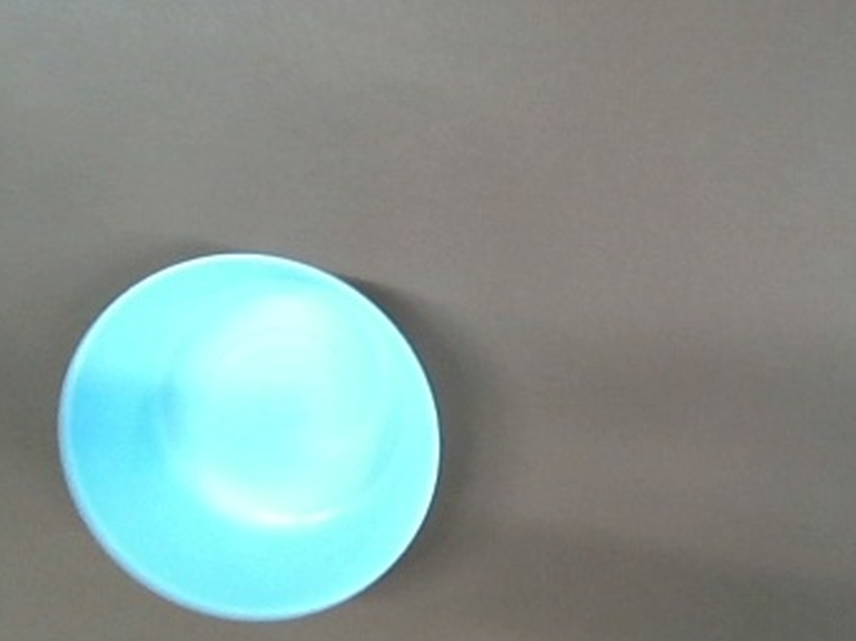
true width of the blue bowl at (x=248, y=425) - 5 inches
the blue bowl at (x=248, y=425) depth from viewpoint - 13 inches
